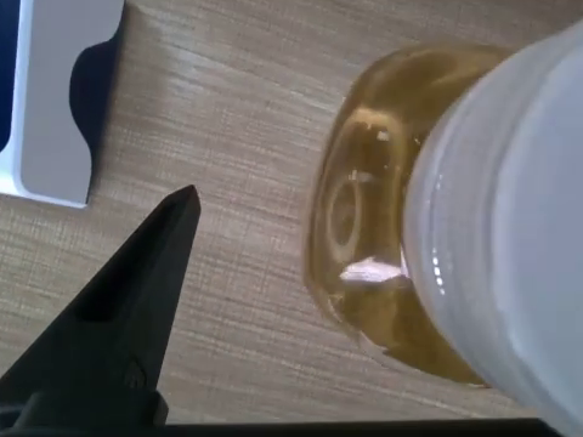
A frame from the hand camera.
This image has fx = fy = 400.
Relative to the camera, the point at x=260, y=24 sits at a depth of 208 millimetres.
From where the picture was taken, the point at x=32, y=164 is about 157 millimetres away.
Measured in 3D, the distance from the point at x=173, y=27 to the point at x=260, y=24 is 45 millimetres.
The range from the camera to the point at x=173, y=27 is 209 millimetres.
